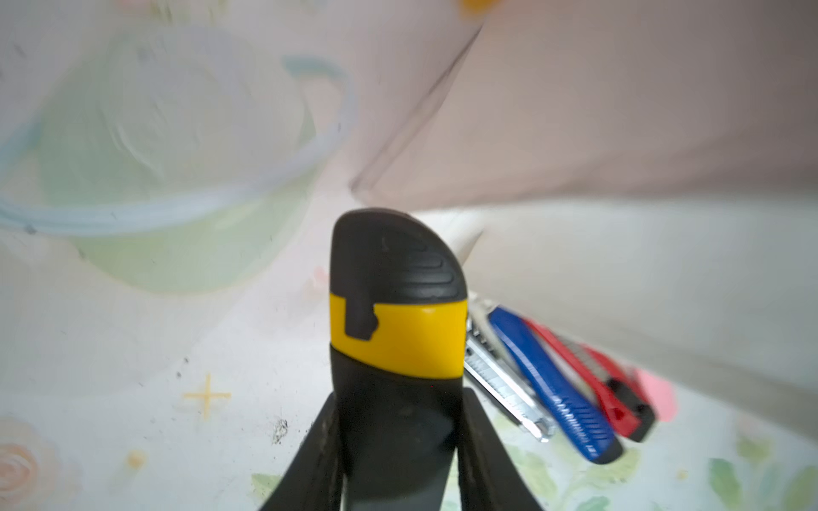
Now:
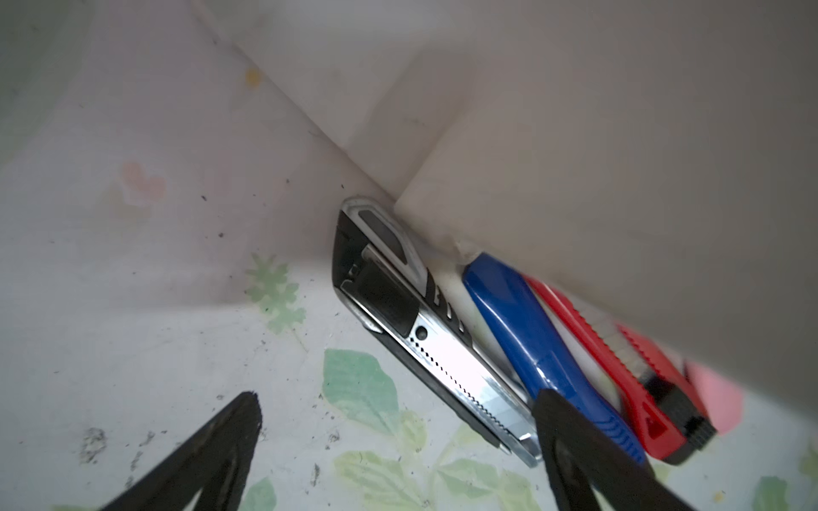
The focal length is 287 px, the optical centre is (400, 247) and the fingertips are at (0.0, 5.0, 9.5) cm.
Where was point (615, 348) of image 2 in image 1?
[583, 360]
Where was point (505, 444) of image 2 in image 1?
[524, 425]
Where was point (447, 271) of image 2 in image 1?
[480, 315]
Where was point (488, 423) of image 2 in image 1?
[512, 410]
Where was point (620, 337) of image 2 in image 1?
[585, 352]
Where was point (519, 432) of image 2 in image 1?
[531, 416]
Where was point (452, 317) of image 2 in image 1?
[485, 342]
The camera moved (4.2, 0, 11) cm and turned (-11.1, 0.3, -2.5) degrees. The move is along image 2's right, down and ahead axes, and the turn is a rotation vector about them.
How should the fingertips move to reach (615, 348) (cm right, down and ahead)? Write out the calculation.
Match in image 1: (583, 360)
Lens distortion: small, but non-square pixels can throw off triangulation
Depth ≈ 14.3 cm
Right of the camera ≈ 10.7 cm
Down from the camera ≈ 4.7 cm
From the fingertips = (right, down, depth) - fingertips = (10.7, 4.7, 14.3) - (0.0, 5.0, 9.5) = (10.7, -0.3, 4.8) cm
Between the fingers? no
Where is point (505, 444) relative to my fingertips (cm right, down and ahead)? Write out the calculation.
Match in image 1: (524, 425)
Lens distortion: small
Without the rotation = (524, 425) rotated by (11.1, -0.3, 2.5) degrees = (505, 360)
Parallax in y = 360 - 444 = -84 px
Pixels from centre = 360 - 247 = 113 px
Depth = (focal length · move down - pixels from centre · move ahead) / parallax = (287 · 0 - 113 · 11) / (-84) = (0 - 1243) / (-84) = -1243 / (-84) = 14.8 cm
Right of the camera ≈ 5.4 cm
Down from the camera ≈ 9.5 cm
From the fingertips = (right, down, depth) - fingertips = (5.4, 9.5, 14.8) - (0.0, 5.0, 9.5) = (5.4, 4.5, 5.3) cm
Between the fingers? no
